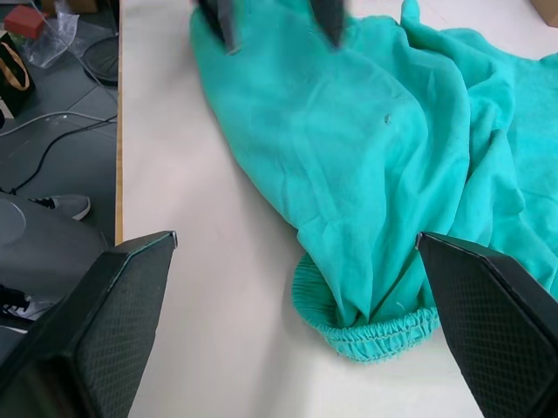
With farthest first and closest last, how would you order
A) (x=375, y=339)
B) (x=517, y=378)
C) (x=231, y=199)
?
(x=231, y=199)
(x=375, y=339)
(x=517, y=378)

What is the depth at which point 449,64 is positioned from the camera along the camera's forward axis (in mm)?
228

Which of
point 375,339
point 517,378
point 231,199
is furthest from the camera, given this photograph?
point 231,199

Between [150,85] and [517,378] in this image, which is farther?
[150,85]

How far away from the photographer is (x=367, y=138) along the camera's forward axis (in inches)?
7.54

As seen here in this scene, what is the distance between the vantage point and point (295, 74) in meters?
0.227

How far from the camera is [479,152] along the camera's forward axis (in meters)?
0.200

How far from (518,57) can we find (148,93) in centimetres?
31.8

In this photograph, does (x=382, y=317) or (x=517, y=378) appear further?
(x=382, y=317)

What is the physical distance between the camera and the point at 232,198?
19.8 cm

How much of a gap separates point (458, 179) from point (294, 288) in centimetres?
10.3

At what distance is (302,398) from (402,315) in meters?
0.056

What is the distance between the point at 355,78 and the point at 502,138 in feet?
0.323

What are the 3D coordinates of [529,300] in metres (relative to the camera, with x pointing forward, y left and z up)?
(0.062, -0.047, -0.017)

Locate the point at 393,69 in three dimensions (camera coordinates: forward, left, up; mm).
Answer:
(250, -85, 101)

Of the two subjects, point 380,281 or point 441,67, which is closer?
point 380,281

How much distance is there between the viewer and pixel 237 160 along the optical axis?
20.8 cm

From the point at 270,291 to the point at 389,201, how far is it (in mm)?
75

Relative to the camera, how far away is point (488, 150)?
0.644 ft

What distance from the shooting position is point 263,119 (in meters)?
0.205

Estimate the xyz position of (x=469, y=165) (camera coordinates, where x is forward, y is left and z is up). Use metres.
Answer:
(0.190, -0.108, 0.023)

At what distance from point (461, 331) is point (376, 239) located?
0.260ft

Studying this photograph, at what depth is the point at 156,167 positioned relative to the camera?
210mm
